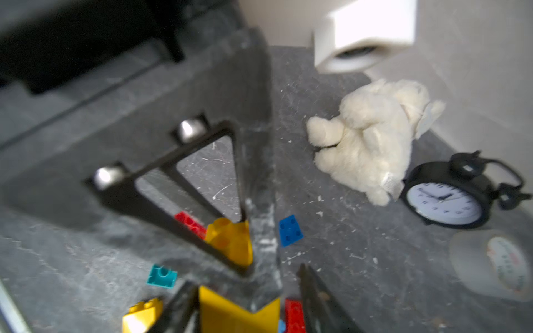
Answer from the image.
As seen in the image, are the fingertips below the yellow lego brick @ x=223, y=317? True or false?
False.
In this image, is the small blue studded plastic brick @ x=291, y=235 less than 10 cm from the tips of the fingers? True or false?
false
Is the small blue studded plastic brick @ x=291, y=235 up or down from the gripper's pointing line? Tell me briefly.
The gripper should go down.
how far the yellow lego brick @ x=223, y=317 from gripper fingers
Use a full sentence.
The distance separating the yellow lego brick @ x=223, y=317 from the fingertips is 2.8 cm.
